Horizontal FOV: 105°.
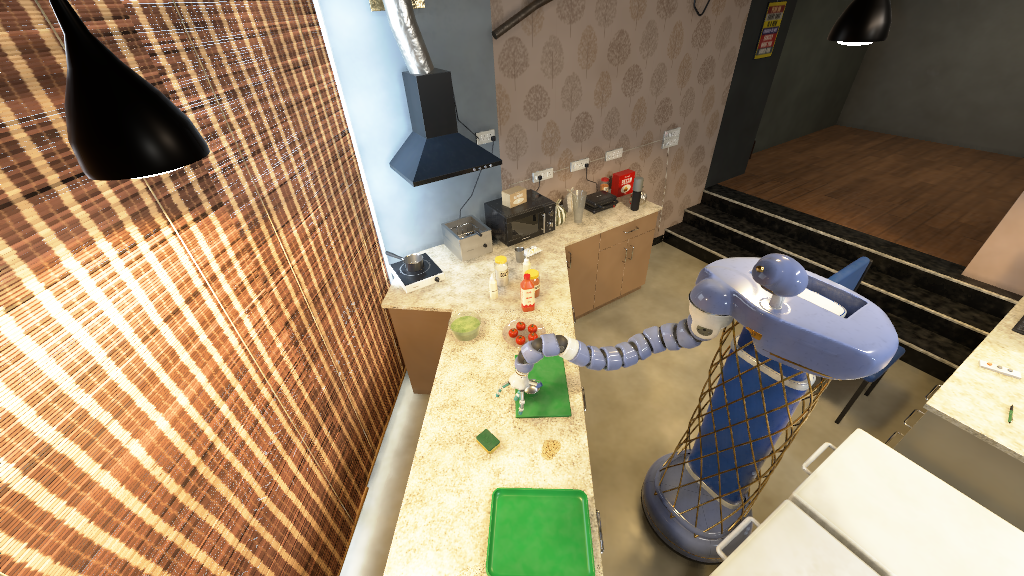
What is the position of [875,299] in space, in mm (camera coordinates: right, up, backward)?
(3162, -100, -3473)

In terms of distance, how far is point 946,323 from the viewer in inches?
123.08

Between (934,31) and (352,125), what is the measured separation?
7799 mm

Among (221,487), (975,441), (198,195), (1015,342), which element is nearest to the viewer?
(198,195)

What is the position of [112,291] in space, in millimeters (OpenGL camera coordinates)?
(-987, -9, -986)

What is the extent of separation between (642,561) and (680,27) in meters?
4.008

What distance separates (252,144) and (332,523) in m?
1.803

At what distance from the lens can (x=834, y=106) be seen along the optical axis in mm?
6399

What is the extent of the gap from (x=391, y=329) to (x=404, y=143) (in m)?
1.303

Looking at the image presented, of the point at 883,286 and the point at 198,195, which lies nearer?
the point at 198,195

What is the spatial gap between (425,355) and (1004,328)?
3374mm

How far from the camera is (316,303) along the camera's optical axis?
1935mm

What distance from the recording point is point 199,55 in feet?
4.160

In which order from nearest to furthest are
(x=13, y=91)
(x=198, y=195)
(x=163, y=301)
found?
(x=13, y=91)
(x=163, y=301)
(x=198, y=195)

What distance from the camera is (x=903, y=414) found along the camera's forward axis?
2.818 m

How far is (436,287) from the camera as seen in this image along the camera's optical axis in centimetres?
272.7

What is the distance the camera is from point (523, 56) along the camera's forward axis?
281.2 centimetres

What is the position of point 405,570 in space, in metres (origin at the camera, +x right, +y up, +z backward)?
(-0.368, -0.975, -1.378)

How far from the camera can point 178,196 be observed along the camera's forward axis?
1171 millimetres

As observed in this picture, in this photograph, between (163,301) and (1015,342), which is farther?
(1015,342)

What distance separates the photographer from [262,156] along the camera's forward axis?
1549 mm

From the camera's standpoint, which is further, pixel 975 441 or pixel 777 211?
pixel 777 211

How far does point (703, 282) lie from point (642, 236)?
218.5cm
